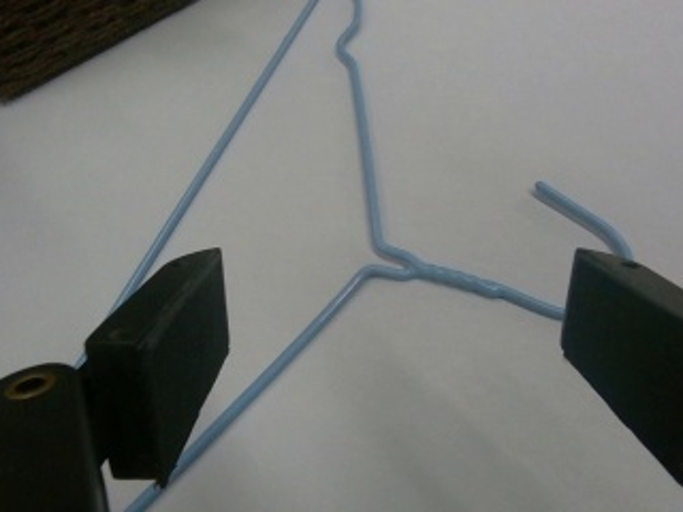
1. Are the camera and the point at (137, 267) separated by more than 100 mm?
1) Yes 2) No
1
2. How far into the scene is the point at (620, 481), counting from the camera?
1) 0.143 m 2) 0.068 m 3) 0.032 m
1
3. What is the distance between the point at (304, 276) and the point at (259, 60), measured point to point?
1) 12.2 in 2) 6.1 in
2
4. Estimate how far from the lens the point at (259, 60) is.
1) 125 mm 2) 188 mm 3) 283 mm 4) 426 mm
3
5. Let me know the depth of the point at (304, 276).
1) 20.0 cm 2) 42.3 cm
1
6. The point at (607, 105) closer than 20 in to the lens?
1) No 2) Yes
2
